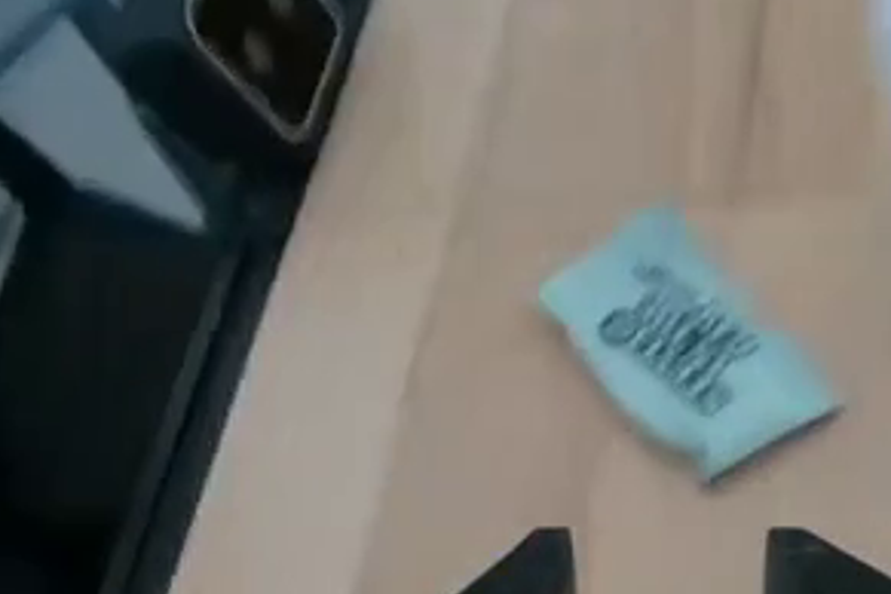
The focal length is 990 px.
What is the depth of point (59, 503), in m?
0.241
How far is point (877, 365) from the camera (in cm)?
17.8
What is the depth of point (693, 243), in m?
0.204
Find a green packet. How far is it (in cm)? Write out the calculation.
Location: (708, 378)
Edge pixels: (623, 406), (744, 297)
Apparent span = sqrt((744 - 623)^2 + (406 - 297)^2) = 163 px
Real span ≈ 3.2 cm
Distance from the camera = focal length * real span / apparent span = 990 * 3.2 / 163 = 19.4 cm
